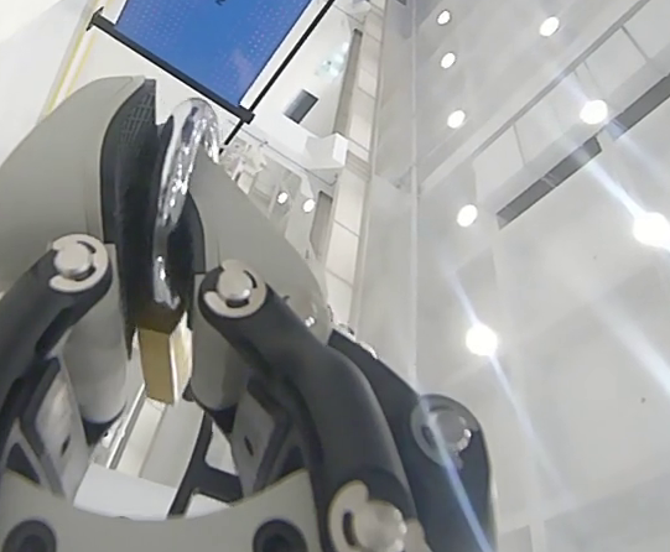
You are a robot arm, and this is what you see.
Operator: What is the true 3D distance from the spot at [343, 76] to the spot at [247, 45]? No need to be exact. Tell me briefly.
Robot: Around 7.4 m, point to point.
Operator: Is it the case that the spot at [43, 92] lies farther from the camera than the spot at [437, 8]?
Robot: no
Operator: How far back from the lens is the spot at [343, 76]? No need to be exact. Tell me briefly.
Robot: Maybe 10.7 m.
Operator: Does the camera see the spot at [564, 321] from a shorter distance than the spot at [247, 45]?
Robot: no
